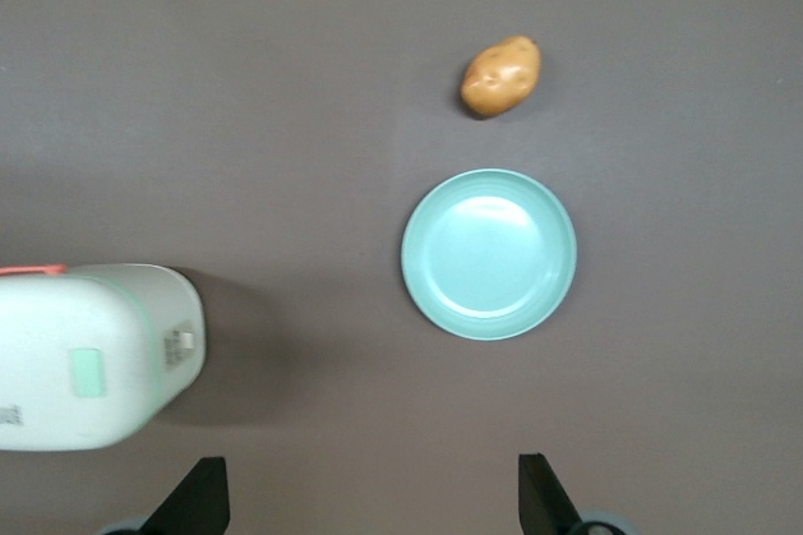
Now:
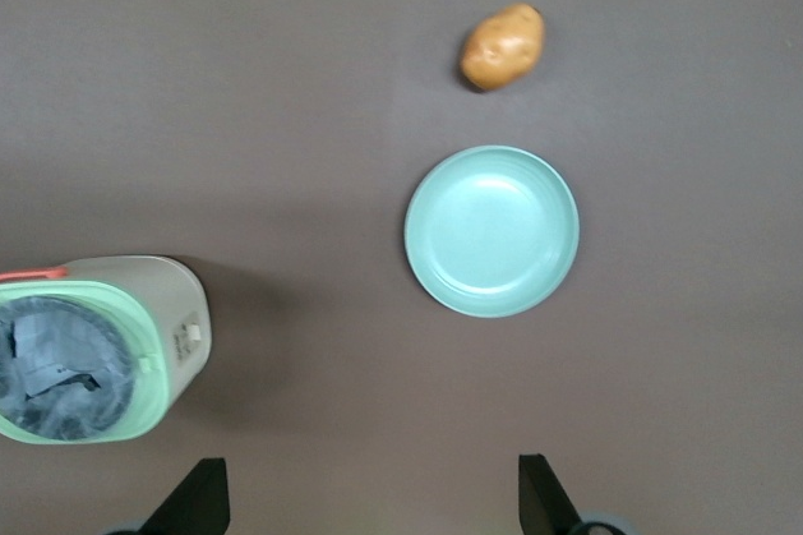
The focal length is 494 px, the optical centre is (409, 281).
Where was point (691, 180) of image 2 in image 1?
[687, 209]
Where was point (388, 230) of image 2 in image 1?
[386, 249]
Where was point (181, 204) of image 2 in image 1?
[186, 217]
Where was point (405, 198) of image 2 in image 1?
[403, 218]
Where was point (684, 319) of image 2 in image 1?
[684, 350]
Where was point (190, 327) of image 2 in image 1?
[183, 334]
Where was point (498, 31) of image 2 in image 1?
[497, 59]
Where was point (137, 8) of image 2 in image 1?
[157, 32]
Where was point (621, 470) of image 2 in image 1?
[620, 508]
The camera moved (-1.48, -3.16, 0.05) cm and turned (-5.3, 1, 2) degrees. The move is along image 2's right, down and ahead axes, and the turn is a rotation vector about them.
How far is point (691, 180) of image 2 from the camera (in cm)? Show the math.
Same point in image 1: (687, 209)
Lens distortion: small
Corrected for the turn = (687, 209) rotated by (5.3, -1, -2) degrees = (677, 153)
Parallax in y = 153 - 180 = -27 px
Pixels from centre = 153 - 281 = -128 px
Depth = (focal length · move down - pixels from centre · move ahead) / parallax = (494 · (-3.16) - (-128) · 0.05) / (-27) = (-1561.04 - (-6.4)) / (-27) = -1554.64 / (-27) = 57.6 cm
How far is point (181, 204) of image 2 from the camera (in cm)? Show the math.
Same point in image 1: (186, 217)
Lens distortion: small
Corrected for the turn = (186, 217) rotated by (5.3, -1, -2) degrees = (169, 177)
Parallax in y = 177 - 204 = -27 px
Pixels from centre = 177 - 281 = -104 px
Depth = (focal length · move down - pixels from centre · move ahead) / parallax = (494 · (-3.16) - (-104) · 0.05) / (-27) = (-1561.04 - (-5.2)) / (-27) = -1555.84 / (-27) = 57.6 cm
